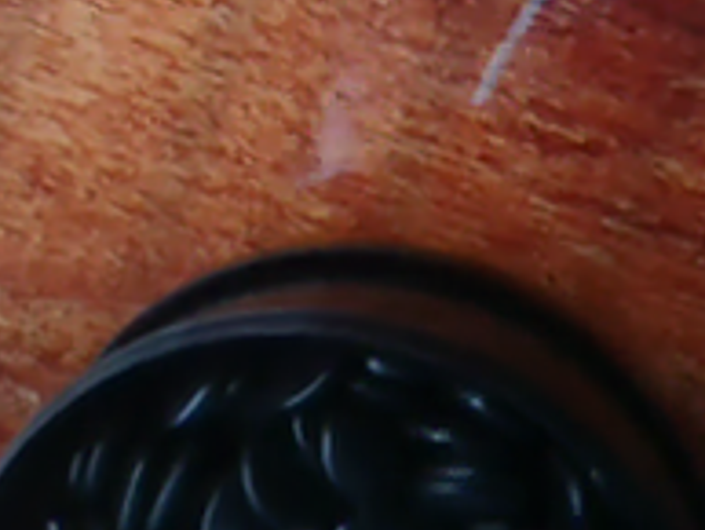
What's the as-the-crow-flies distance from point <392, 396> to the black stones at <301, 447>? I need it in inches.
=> 0.7 inches or so.
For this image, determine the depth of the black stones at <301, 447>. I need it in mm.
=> The camera is 273 millimetres from the black stones at <301, 447>.
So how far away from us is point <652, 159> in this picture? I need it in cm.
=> About 29.0 centimetres.
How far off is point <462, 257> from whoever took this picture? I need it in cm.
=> It's about 29.2 centimetres away.
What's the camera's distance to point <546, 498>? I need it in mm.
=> 264 millimetres or so.
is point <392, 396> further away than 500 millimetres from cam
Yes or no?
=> No.
